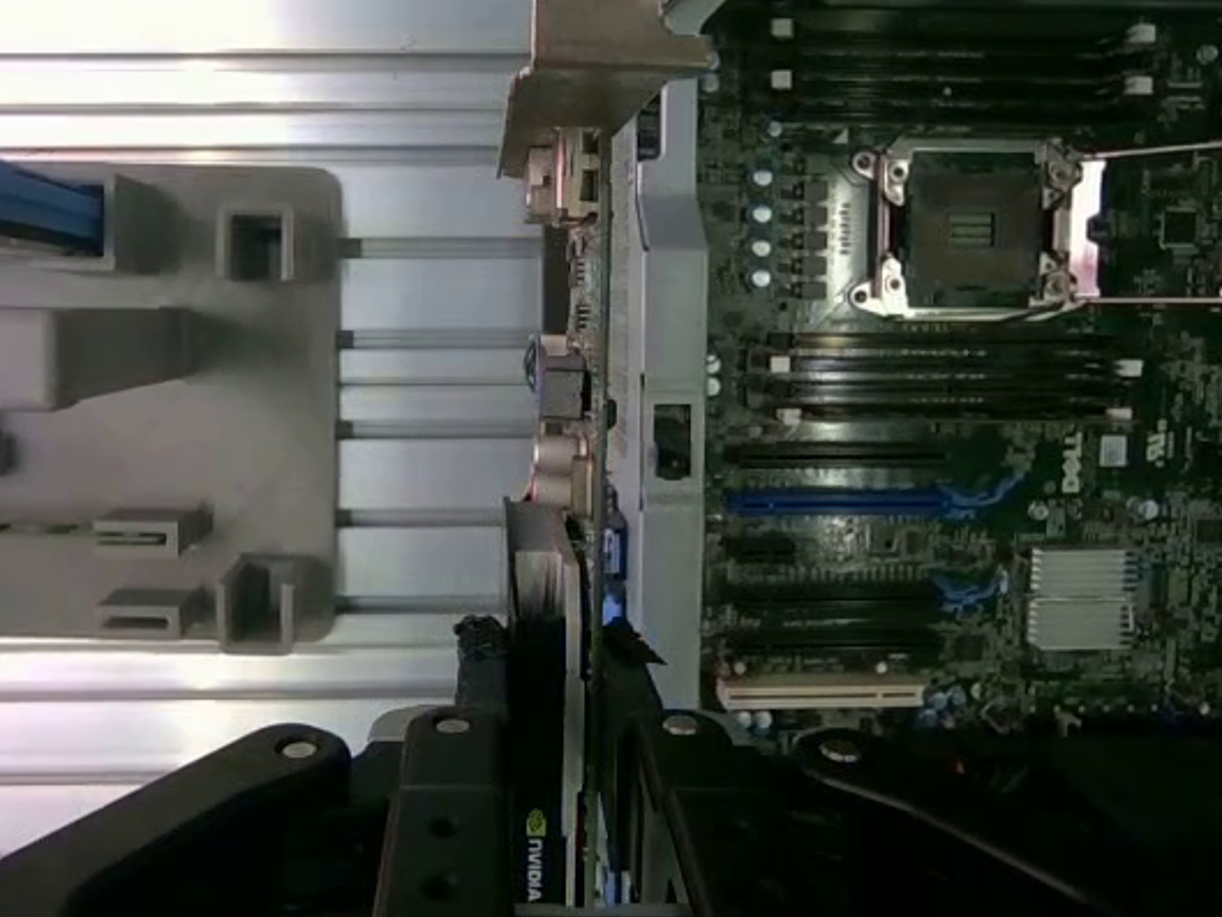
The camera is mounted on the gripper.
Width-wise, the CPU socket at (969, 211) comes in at 8cm.
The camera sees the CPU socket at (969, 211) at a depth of 38cm.
